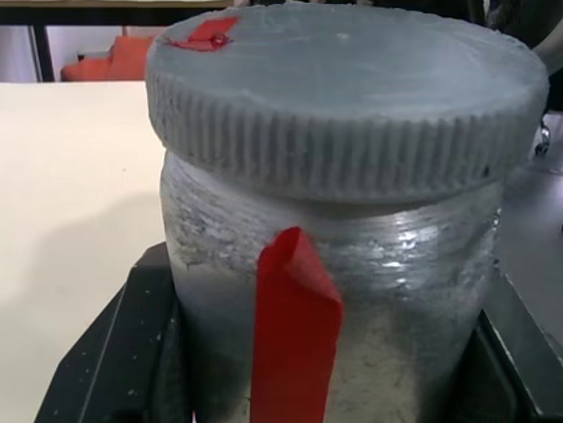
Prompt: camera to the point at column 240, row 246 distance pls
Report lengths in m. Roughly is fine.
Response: approximately 0.06m

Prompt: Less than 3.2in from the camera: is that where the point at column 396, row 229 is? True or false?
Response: true

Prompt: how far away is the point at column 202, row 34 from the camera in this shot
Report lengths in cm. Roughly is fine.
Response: approximately 7cm

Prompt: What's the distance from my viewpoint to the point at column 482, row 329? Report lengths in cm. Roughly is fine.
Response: approximately 7cm

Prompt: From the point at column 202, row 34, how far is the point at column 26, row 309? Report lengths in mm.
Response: approximately 283mm

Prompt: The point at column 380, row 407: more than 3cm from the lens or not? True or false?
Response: true

